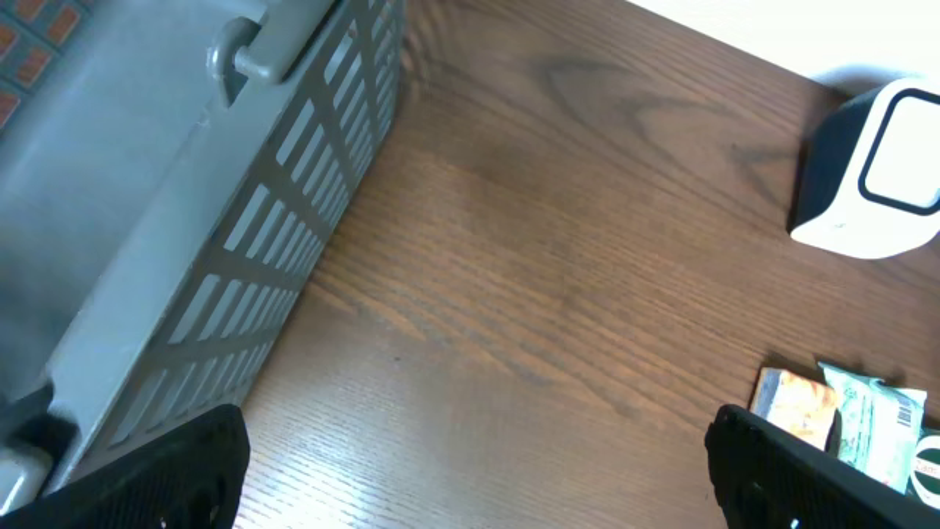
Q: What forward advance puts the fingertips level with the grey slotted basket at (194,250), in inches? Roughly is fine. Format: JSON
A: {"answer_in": 2}
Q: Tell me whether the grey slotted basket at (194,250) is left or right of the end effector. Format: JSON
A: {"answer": "left"}
